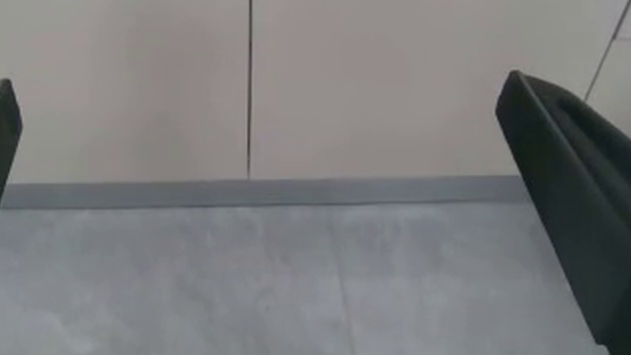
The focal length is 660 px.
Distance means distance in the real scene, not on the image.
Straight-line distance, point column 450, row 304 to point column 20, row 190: sixty-two centimetres.
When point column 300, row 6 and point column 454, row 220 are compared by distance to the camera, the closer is point column 300, row 6.
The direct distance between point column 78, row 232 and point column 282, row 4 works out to forty-seven centimetres.
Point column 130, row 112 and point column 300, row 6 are twenty-four centimetres apart.
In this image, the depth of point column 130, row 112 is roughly seventy-six centimetres.
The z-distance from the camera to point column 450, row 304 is ninety-one centimetres.
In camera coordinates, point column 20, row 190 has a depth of ninety centimetres.
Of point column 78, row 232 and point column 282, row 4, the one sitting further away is point column 78, row 232.
